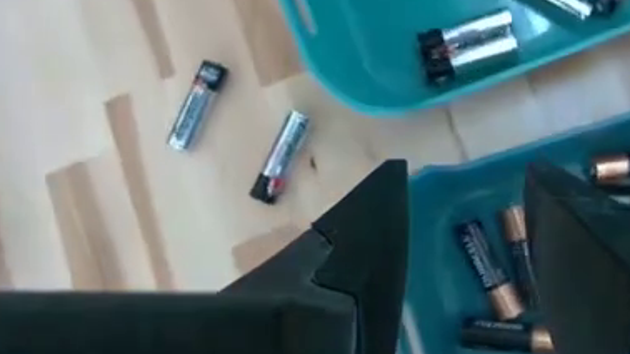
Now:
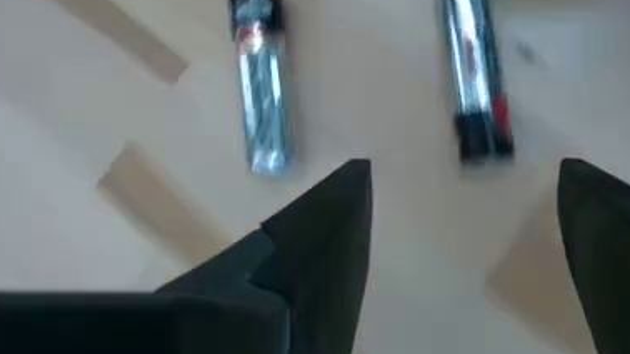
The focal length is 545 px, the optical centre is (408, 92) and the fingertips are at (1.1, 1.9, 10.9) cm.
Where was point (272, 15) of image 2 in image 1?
[215, 82]
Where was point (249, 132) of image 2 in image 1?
[175, 126]
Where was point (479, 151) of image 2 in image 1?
[259, 195]
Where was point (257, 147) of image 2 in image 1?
[174, 135]
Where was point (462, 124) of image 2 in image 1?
[259, 179]
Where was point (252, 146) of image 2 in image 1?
[172, 132]
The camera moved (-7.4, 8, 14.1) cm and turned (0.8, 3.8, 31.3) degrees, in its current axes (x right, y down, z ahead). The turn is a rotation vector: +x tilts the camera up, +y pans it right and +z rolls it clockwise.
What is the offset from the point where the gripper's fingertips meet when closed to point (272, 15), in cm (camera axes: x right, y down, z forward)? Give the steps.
Match in image 1: (215, 82)
Lens distortion: small
With the camera's turn undone = (215, 82) rotated by (-0.8, -3.8, -31.3) degrees = (201, 203)
Disparity in y = 203 - 15 = 188 px
Pixels from centre = 203 - 92 = 111 px
Depth = (focal length * move down - pixels from centre * move ahead) / disparity = (545 * 8 - 111 * 14.1) / 188 = (4360 - 1565.1) / 188 = 2794.9 / 188 = 14.9 cm
Right of the camera = (x - centre x) * depth / focal length = (272 - 408) * 14.9 / 545 = -3.7 cm
Down from the camera = (y - centre y) * depth / focal length = (15 - 92) * 14.9 / 545 = -2.1 cm
Offset = (right, down, depth) - fingertips = (-3.7, -2.1, 14.9) - (1.1, 1.9, 10.9) = (-4.8, -4.0, 4.0) cm
Between the fingers? no
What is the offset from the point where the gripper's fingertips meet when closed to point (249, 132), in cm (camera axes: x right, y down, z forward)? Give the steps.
Match in image 1: (175, 126)
Lens distortion: small
With the camera's turn undone = (175, 126) rotated by (-0.8, -3.8, -31.3) degrees = (188, 264)
Disparity in y = 264 - 132 = 132 px
Pixels from centre = 264 - 92 = 172 px
Depth = (focal length * move down - pixels from centre * move ahead) / disparity = (545 * 8 - 172 * 14.1) / 132 = (4360 - 2425.2) / 132 = 1934.8 / 132 = 14.7 cm
Right of the camera = (x - centre x) * depth / focal length = (249 - 408) * 14.7 / 545 = -4.3 cm
Down from the camera = (y - centre y) * depth / focal length = (132 - 92) * 14.7 / 545 = 1.1 cm
Offset = (right, down, depth) - fingertips = (-4.3, 1.1, 14.7) - (1.1, 1.9, 10.9) = (-5.4, -0.8, 3.8) cm
Between the fingers? no
